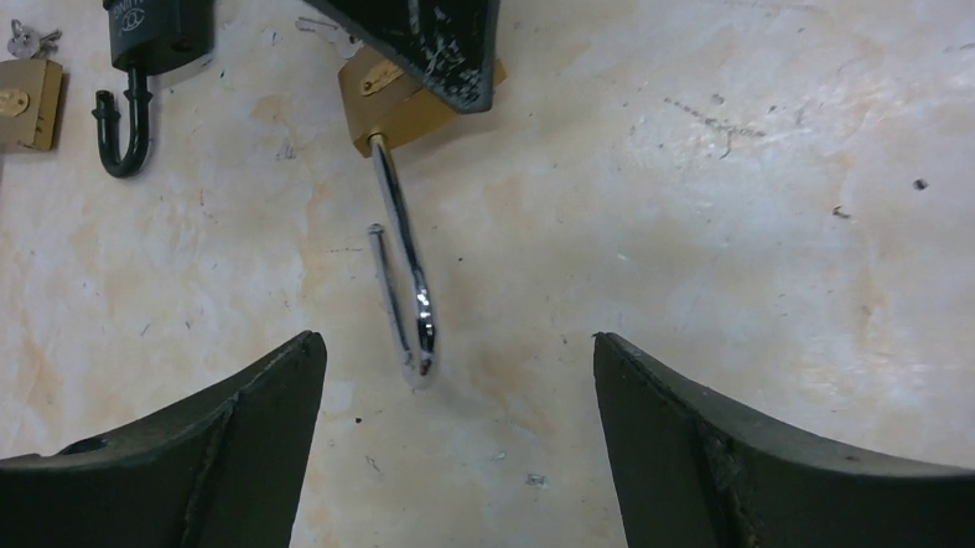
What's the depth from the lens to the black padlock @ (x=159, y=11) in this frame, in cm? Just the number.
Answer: 24.5
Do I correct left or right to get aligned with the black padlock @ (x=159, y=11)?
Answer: left
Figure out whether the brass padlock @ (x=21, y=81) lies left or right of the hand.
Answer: left
